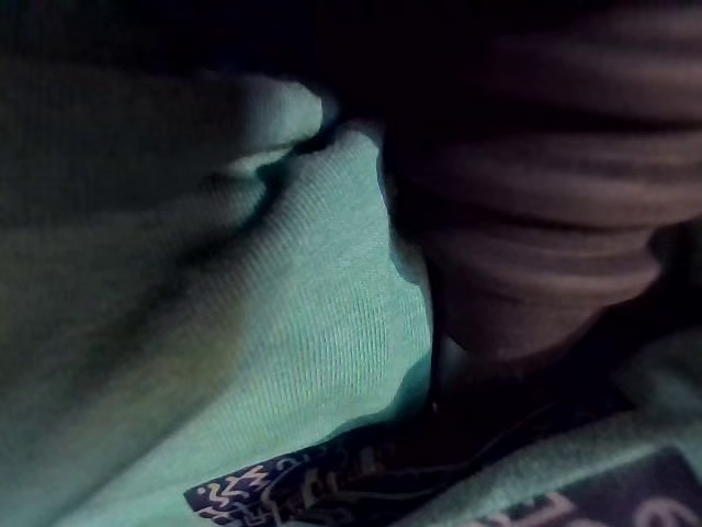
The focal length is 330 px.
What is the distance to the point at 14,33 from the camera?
0.043 meters

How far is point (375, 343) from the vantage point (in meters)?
0.067

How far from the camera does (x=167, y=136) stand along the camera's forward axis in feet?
0.161

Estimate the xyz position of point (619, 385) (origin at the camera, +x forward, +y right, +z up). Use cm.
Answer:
(6.7, 5.2, -2.2)

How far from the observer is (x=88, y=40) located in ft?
0.151

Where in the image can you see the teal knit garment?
[274, 329]

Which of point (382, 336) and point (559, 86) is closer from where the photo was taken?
point (559, 86)

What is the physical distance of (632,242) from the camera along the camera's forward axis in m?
0.056

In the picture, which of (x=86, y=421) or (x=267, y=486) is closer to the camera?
(x=86, y=421)

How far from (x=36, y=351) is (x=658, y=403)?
0.102 meters

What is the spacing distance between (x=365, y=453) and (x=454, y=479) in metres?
0.021

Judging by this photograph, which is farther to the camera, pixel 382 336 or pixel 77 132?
pixel 382 336

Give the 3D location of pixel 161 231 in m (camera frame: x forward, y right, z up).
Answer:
(0.049, -0.030, 0.007)

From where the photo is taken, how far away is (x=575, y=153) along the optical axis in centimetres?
4.6

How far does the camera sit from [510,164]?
5.0cm

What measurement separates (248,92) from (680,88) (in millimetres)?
68

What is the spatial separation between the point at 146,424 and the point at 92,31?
58mm

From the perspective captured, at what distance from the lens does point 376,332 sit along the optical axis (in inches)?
2.62
